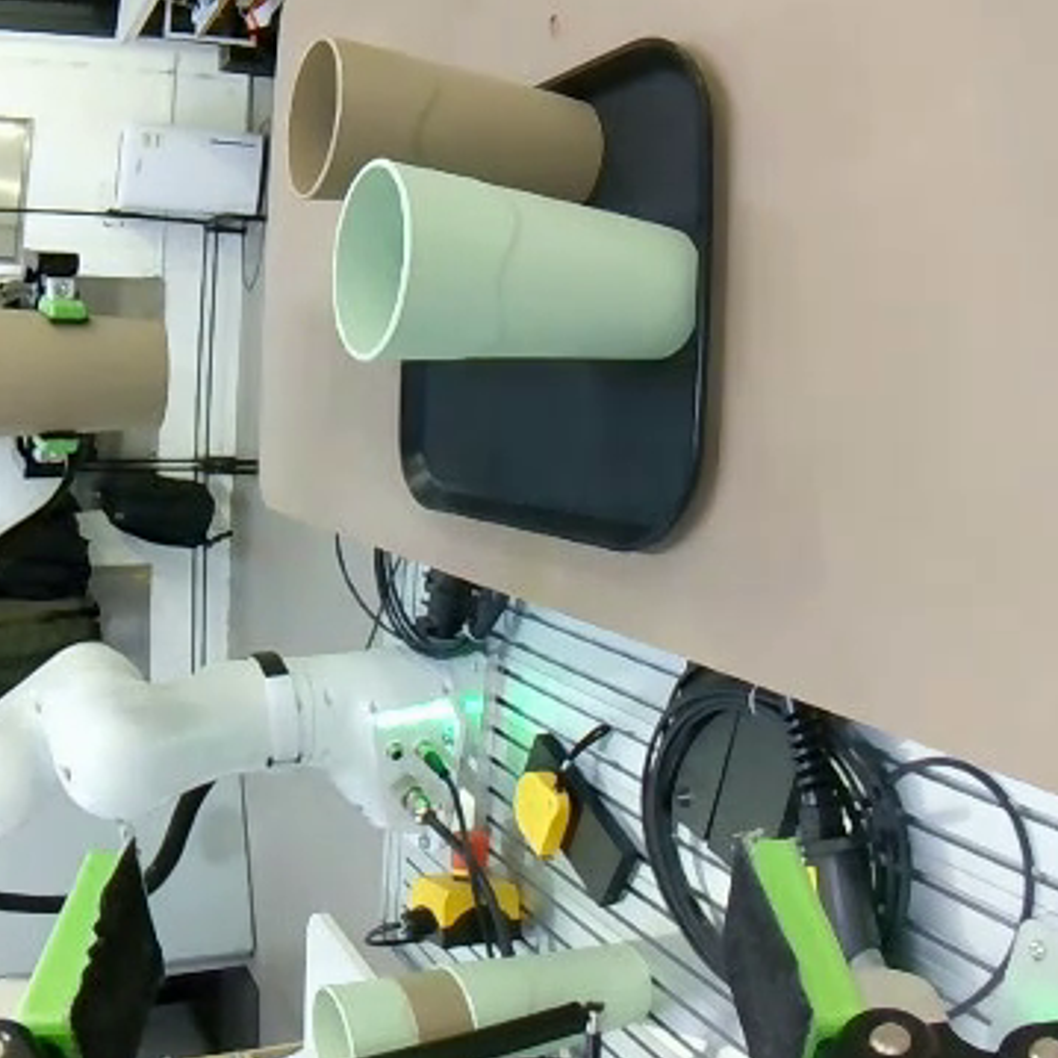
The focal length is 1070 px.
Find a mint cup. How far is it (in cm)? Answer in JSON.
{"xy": [455, 269], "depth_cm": 41.9}
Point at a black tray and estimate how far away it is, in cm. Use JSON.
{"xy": [579, 449], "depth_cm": 58.9}
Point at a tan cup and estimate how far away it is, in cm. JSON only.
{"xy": [363, 101], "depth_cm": 48.0}
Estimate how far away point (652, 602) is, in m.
0.532
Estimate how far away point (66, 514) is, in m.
3.924
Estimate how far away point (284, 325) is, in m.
1.071
